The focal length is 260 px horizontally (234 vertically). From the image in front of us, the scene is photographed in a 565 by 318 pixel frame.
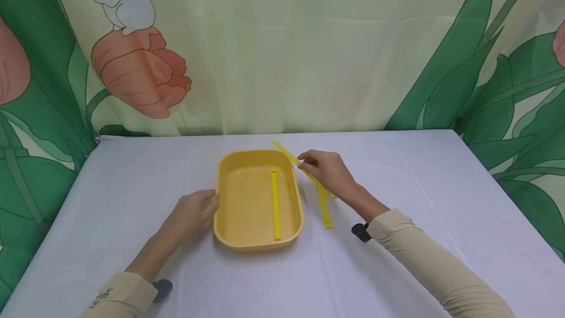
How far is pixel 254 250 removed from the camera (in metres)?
0.504

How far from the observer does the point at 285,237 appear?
52.0 centimetres

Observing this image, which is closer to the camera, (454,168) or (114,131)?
(454,168)

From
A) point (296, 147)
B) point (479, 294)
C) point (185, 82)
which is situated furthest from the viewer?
point (296, 147)

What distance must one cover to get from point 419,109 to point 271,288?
0.624 metres

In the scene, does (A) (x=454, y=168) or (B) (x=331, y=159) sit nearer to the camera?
(B) (x=331, y=159)

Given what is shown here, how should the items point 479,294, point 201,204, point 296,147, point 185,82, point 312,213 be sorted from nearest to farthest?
point 479,294 → point 201,204 → point 312,213 → point 185,82 → point 296,147

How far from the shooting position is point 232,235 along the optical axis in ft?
1.697

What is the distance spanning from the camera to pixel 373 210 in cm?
43.4

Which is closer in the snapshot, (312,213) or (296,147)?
(312,213)

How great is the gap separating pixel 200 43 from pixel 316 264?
1.793ft

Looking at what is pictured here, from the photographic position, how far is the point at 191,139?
0.705 metres

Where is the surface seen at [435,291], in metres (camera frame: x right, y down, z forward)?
(0.200, 0.191, 0.341)

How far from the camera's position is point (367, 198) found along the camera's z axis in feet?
1.471

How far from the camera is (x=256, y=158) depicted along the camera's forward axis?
57.4 cm

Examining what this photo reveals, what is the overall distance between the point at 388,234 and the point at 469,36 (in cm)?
50.8

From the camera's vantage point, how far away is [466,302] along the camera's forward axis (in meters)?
0.308

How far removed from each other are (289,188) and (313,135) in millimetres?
290

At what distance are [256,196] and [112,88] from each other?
0.420 m

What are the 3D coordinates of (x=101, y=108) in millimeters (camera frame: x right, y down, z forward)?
(-467, -145, 669)

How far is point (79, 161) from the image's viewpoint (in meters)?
0.626

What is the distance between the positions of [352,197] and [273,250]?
198mm

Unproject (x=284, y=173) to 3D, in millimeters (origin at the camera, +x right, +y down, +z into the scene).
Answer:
(6, 38, 610)
